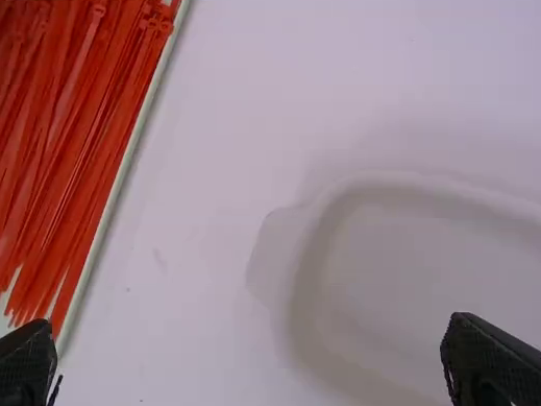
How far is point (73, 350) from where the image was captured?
311 millimetres

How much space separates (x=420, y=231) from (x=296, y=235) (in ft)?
0.287

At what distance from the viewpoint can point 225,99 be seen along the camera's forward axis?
30.9cm

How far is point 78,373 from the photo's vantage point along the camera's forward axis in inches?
12.16

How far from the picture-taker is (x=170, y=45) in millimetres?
312

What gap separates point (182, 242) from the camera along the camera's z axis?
304mm

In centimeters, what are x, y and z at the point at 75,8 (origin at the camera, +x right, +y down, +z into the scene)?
(-16.2, -16.1, 32.4)

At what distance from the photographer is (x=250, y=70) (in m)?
0.307

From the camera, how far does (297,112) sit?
29.9cm

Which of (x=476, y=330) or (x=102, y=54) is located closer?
(x=476, y=330)

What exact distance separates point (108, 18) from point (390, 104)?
234 millimetres

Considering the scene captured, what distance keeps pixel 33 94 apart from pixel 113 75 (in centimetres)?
7.2

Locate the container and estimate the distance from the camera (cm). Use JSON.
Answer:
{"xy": [416, 280], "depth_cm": 27.4}

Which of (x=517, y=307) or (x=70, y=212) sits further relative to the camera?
(x=70, y=212)

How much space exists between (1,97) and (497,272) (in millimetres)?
402

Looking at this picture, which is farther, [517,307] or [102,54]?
[102,54]

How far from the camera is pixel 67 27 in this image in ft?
1.063

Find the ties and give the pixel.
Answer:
(19, 91)

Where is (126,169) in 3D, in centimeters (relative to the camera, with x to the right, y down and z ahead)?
(-11.3, -2.6, 31.4)
